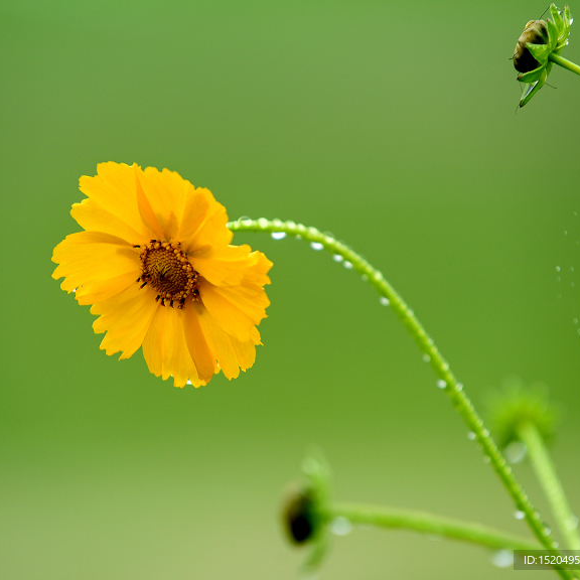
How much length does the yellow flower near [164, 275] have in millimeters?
45 millimeters

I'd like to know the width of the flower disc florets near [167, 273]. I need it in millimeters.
13 millimeters

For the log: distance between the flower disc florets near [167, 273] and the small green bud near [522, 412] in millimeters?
93 millimeters

